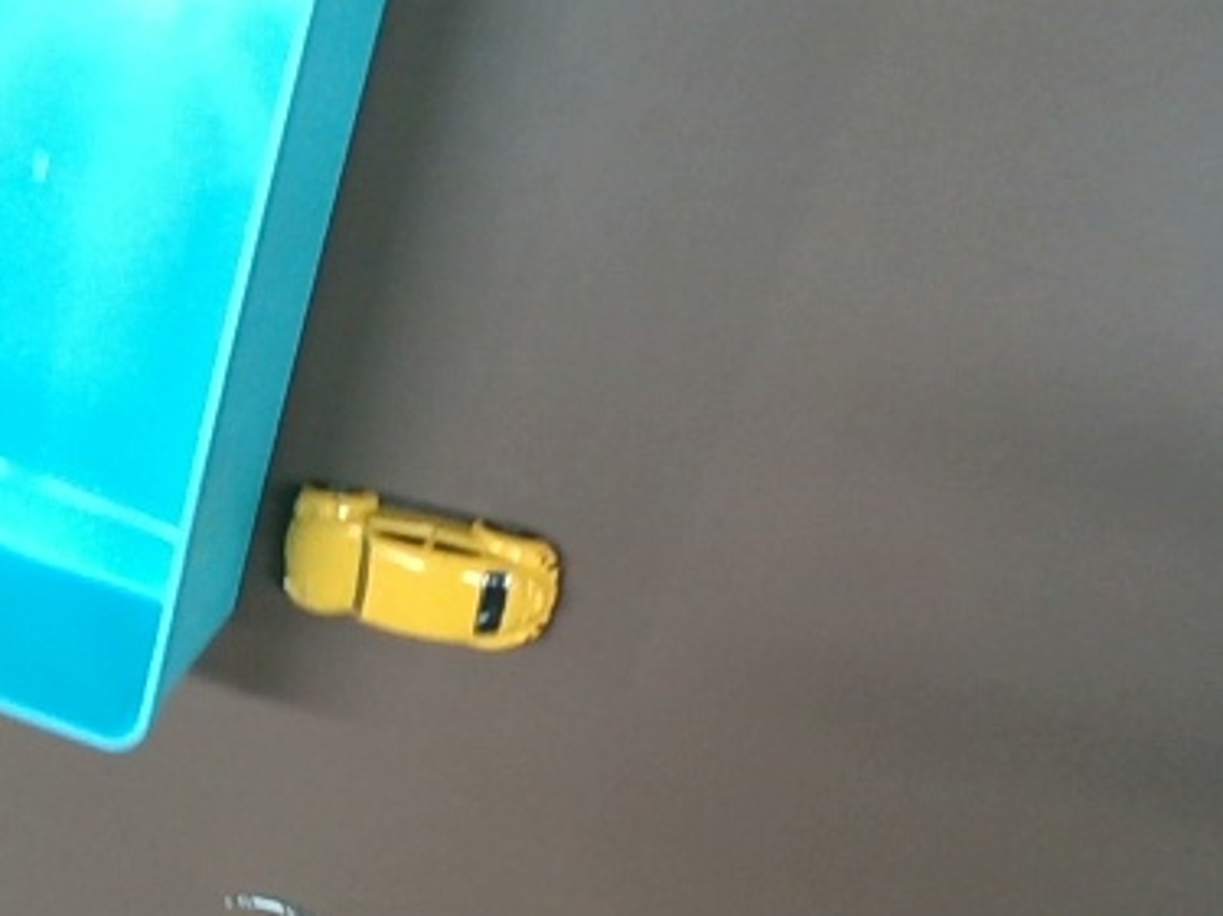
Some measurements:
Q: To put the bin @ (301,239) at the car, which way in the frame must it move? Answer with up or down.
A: down
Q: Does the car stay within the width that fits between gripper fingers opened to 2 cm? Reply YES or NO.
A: NO
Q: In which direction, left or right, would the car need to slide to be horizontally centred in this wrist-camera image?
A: right
